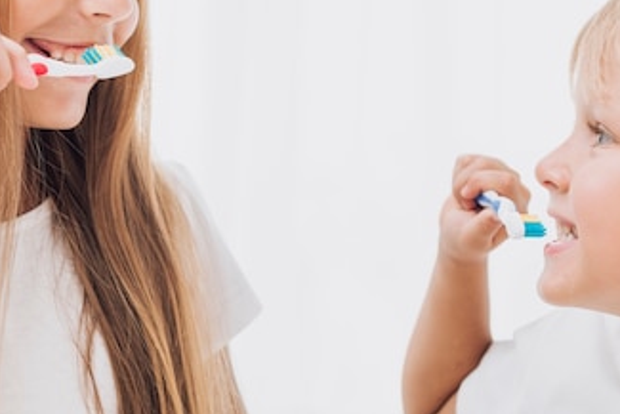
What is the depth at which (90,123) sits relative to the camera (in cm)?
113

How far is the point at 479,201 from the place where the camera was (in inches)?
43.8

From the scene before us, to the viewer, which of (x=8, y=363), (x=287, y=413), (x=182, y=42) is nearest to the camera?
(x=8, y=363)

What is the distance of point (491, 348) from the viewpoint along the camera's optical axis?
45.4 inches

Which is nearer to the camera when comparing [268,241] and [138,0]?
[138,0]

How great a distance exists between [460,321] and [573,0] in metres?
1.12

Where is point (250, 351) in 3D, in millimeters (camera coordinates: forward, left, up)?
(2110, 102, -250)

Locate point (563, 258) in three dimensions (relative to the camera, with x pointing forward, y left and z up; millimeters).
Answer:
(1018, -213, -43)

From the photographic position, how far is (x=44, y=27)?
99 cm

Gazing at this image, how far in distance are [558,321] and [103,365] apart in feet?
1.41

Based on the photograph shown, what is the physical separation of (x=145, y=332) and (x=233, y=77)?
41.4 inches

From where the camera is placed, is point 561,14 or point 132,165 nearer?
point 132,165

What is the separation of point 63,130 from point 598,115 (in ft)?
1.60

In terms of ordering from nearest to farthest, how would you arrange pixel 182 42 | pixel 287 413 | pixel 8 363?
1. pixel 8 363
2. pixel 287 413
3. pixel 182 42

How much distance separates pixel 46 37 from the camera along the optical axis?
998 mm

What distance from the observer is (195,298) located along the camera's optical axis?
1.17 metres

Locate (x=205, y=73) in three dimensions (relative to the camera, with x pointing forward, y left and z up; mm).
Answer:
(2129, 185, 235)

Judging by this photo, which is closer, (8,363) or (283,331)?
(8,363)

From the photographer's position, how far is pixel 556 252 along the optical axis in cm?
103

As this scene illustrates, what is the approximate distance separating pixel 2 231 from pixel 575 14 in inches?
52.3

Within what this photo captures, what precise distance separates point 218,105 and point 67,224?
1028 millimetres

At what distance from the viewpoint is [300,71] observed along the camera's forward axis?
7.00ft

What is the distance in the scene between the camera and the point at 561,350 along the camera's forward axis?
3.63ft
